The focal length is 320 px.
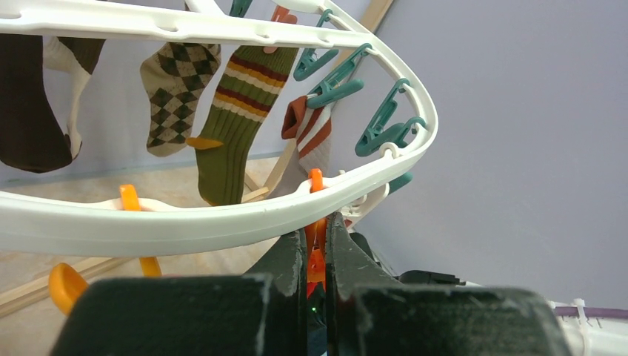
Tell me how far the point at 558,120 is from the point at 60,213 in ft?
2.210

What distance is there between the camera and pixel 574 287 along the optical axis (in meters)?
0.562

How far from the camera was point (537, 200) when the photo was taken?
582mm

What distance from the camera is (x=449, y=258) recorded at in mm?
715

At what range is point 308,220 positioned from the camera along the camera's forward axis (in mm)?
122

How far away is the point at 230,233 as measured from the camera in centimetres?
10.4

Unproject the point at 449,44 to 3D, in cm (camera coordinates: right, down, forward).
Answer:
(26.7, -27.5, 65.3)

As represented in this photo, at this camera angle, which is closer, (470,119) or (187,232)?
(187,232)

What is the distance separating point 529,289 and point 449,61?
0.478 m

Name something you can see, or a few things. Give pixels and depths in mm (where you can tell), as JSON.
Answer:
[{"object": "green striped sock", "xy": [237, 111]}, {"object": "brown argyle sock", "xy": [174, 96]}, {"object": "white hanger", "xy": [185, 222]}, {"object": "orange peg", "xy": [316, 182], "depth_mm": 134}, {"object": "white-and-orange sock", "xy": [311, 141]}]

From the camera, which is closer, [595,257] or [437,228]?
[595,257]

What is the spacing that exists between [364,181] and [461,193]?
1.952 feet

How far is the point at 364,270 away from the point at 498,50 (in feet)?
2.165

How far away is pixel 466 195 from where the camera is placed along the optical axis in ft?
2.201

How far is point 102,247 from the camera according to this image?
0.298 feet

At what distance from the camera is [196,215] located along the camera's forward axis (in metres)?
0.098

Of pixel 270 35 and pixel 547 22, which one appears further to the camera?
pixel 547 22

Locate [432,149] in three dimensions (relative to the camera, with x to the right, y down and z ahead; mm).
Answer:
(250, -63, 709)
